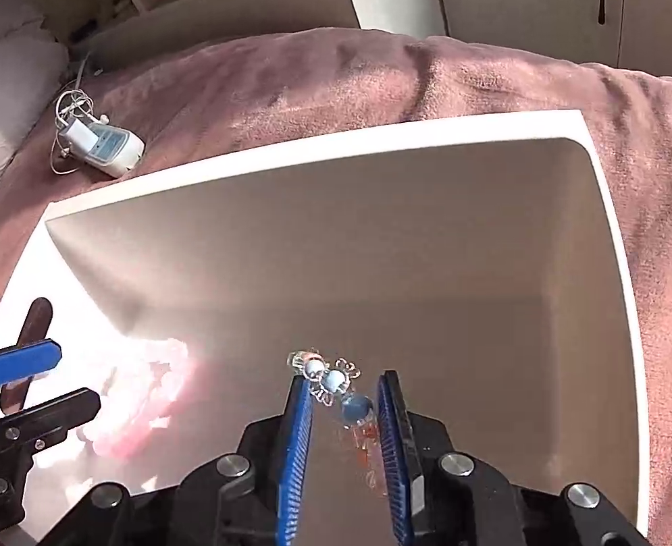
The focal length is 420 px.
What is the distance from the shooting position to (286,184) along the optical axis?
0.512 ft

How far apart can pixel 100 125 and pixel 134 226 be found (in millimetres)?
365

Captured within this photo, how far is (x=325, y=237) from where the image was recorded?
17.9 centimetres

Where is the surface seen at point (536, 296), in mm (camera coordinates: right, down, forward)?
(96, 11, 183)

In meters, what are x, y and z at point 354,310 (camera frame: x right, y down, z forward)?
(0.010, 0.019, 0.218)

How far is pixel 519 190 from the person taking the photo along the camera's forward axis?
13.5cm

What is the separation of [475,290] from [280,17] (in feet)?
1.55

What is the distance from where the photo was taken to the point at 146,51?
61.6cm

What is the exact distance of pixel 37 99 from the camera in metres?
0.61

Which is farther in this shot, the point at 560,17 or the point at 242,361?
the point at 560,17

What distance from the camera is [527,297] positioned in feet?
0.61

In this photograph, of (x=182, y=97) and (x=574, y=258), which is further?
(x=182, y=97)

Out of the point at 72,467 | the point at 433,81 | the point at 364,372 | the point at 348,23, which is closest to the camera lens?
the point at 364,372

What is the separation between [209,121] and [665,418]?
0.41 metres

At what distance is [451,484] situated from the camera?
7.2 cm

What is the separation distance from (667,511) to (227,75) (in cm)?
49.1

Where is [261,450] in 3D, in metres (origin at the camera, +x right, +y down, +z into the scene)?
(-0.017, 0.040, 0.087)

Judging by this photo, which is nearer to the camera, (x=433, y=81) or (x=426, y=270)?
(x=426, y=270)

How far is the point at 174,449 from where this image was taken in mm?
212

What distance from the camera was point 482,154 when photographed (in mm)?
127

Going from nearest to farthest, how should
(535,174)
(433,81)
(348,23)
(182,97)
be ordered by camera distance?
(535,174), (433,81), (182,97), (348,23)

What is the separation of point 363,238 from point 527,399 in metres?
0.10

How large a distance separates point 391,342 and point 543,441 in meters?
0.09
